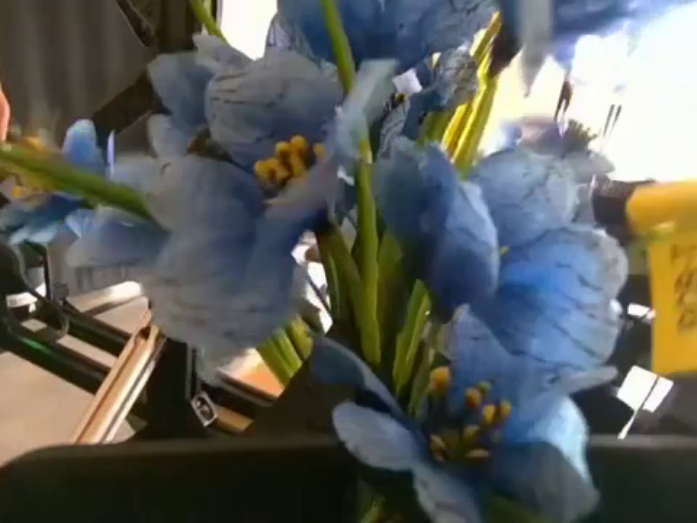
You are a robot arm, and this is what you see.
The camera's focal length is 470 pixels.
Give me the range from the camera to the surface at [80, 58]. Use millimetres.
It's about 1920 millimetres away.

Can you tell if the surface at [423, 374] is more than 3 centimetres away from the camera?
Yes.

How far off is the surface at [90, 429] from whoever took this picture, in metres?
I'd estimate 0.328 metres.

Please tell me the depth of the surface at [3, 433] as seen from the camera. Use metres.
Its depth is about 1.409 metres.

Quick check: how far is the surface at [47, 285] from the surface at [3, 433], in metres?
About 1.291 metres.

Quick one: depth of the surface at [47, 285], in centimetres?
About 48.8 centimetres.

